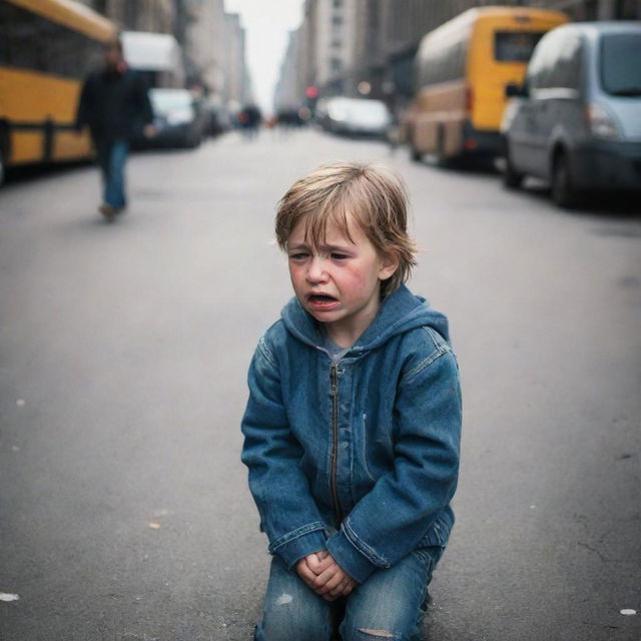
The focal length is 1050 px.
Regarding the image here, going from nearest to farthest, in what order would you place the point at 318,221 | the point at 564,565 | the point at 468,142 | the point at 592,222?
the point at 318,221 < the point at 564,565 < the point at 592,222 < the point at 468,142

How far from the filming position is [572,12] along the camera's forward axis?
2625 cm

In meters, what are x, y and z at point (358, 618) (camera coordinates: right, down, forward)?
(0.08, 0.66, 2.33)

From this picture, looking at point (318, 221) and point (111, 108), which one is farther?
point (111, 108)

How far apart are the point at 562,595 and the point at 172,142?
26.3 m

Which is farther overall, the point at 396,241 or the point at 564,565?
the point at 564,565

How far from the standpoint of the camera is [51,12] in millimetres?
18047

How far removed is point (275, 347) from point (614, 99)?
9.67 meters

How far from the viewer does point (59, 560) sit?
9.91 feet

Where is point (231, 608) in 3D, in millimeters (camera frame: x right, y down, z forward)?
(-232, 753, 2738)

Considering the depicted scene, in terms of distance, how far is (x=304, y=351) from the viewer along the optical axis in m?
2.43

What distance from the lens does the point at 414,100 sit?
24406 millimetres

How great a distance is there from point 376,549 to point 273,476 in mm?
298

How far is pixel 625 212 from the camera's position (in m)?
12.1

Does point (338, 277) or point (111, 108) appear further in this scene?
point (111, 108)

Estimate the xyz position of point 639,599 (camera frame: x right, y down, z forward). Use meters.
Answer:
(0.85, 0.74, 2.78)

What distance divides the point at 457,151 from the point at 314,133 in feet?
141

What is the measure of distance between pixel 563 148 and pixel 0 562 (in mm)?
9986

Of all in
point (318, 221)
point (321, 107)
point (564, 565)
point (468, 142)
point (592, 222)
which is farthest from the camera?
point (321, 107)

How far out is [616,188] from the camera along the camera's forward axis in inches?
446

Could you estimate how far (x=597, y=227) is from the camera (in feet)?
35.4

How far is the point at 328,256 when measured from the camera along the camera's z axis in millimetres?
2338

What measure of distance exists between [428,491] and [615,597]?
31.5 inches
